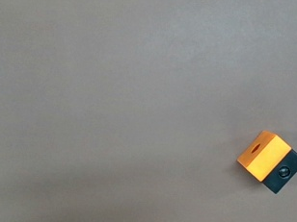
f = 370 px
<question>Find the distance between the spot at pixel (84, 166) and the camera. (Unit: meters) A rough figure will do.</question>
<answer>0.65 meters</answer>
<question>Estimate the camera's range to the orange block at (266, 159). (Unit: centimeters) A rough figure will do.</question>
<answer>57 centimeters</answer>
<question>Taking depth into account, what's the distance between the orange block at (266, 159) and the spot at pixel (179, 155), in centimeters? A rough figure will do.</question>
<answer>15 centimeters</answer>
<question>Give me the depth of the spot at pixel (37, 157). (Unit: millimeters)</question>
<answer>657 millimeters</answer>
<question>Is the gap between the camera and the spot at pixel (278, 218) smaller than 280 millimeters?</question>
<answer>no</answer>
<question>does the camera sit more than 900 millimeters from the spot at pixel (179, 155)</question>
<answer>no</answer>
